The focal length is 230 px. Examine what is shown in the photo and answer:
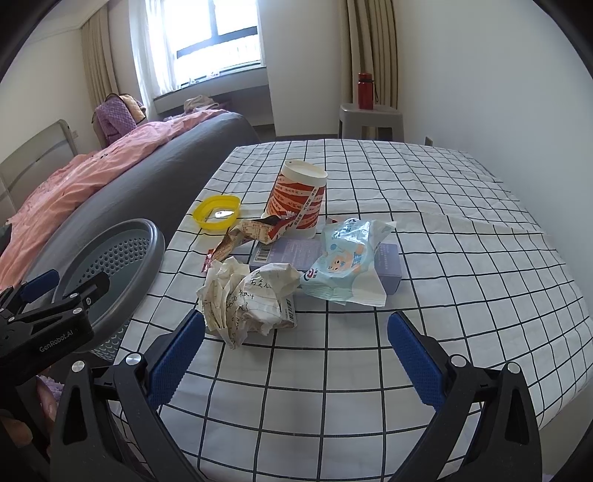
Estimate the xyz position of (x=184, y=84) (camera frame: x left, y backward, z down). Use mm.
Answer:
(1420, -2053, -2062)

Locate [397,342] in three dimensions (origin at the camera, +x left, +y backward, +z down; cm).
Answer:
(-4.8, -9.5, 4.5)

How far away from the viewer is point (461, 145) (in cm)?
68.9

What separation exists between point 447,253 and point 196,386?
12.40 inches

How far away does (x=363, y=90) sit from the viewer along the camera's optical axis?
0.828 meters

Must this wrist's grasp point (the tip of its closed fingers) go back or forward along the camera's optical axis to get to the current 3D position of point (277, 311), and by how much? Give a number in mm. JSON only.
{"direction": "forward", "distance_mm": 27}

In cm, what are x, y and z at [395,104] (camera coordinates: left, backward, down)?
(-78.1, -141.7, -114.6)

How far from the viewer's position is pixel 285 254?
0.753 ft

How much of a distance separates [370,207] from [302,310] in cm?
18.7

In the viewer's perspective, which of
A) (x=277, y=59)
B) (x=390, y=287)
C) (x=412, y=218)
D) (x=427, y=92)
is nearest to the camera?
(x=390, y=287)

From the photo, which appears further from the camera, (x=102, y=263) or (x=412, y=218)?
(x=102, y=263)

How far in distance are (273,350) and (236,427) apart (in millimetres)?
78

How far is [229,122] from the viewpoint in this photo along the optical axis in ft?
3.117

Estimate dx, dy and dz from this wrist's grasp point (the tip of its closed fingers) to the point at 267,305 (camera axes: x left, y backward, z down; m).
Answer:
(0.022, -0.026, 0.003)

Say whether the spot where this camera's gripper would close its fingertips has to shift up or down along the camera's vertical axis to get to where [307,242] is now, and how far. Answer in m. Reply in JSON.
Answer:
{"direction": "up", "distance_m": 0.043}

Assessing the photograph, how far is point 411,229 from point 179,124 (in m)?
0.993

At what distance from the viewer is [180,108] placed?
1.942 meters

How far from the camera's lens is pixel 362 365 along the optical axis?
16.7 cm

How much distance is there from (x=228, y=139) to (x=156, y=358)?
104.4 cm

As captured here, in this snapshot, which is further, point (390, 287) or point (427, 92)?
point (427, 92)

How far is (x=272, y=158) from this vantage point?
505 millimetres

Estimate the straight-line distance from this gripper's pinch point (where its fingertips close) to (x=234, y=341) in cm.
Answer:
6.6

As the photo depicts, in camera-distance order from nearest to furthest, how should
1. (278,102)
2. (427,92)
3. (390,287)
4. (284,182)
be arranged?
(390,287)
(284,182)
(427,92)
(278,102)

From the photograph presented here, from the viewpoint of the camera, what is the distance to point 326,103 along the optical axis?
1.641 meters

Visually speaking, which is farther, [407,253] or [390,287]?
[407,253]

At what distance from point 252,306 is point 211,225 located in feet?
0.664

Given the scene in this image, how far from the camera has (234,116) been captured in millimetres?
1007
